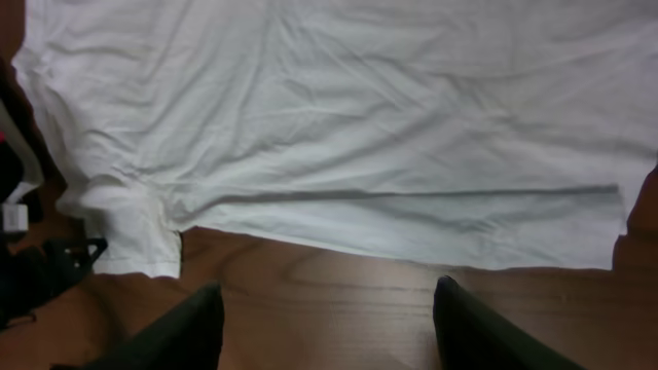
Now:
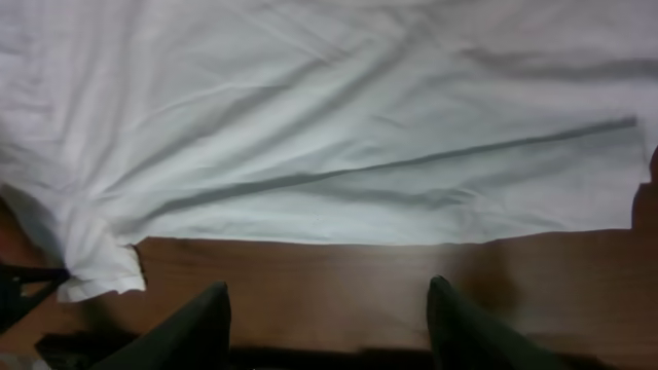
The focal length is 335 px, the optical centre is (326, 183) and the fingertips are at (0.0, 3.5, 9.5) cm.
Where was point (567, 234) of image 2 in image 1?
[561, 270]
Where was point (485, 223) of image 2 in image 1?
[500, 252]
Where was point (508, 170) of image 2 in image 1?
[523, 211]
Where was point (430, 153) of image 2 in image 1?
[463, 189]
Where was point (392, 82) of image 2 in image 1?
[444, 130]
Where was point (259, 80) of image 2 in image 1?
[338, 109]
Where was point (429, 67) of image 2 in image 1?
[473, 123]
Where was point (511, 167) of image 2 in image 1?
[526, 209]
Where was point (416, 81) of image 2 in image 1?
[462, 132]
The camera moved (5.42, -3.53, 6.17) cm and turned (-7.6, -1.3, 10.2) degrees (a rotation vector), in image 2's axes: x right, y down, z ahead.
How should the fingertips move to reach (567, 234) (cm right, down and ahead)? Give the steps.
Same point in image 1: (561, 270)
Lens distortion: small
With the camera's turn undone = (561, 270) rotated by (7.6, 1.3, -10.2) degrees = (576, 182)
Disparity in y = 182 - 234 = -52 px
Pixels from centre = 182 - 183 = -1 px
Depth = (focal length * move down - pixels from centre * move ahead) / disparity = (335 * (-3.53) - (-1) * 6.17) / (-52) = (-1182.55 - (-6.17)) / (-52) = -1176.38 / (-52) = 22.6 cm
Right of the camera: about 16.5 cm
Down from the camera: about 3.5 cm
From the fingertips = (right, down, depth) - fingertips = (16.5, 3.5, 22.6) - (0.0, 3.5, 9.5) = (16.5, 0.0, 13.1) cm
Is that point where the fingertips would close? no
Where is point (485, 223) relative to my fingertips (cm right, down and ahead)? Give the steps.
Same point in image 1: (500, 252)
Lens distortion: small
With the camera's turn undone = (500, 252) rotated by (7.6, 1.3, -10.2) degrees = (513, 175)
Disparity in y = 175 - 223 = -48 px
Pixels from centre = 175 - 183 = -8 px
Depth = (focal length * move down - pixels from centre * move ahead) / disparity = (335 * (-3.53) - (-8) * 6.17) / (-48) = (-1182.55 - (-49.36)) / (-48) = -1133.19 / (-48) = 23.6 cm
Right of the camera = (x - centre x) * depth / focal length = (485 - 326) * 23.6 / 335 = 11.2 cm
Down from the camera = (y - centre y) * depth / focal length = (223 - 183) * 23.6 / 335 = 2.8 cm
From the fingertips = (right, down, depth) - fingertips = (11.2, 2.8, 23.6) - (0.0, 3.5, 9.5) = (11.2, -0.7, 14.1) cm
Is that point where the fingertips would close? no
